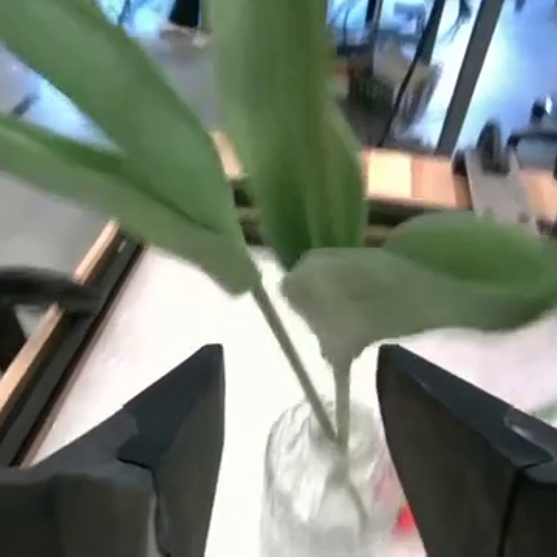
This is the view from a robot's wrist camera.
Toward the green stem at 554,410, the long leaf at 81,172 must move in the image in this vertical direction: down.
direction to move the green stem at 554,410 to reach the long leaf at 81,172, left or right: left
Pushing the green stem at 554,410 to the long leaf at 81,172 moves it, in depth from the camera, closer
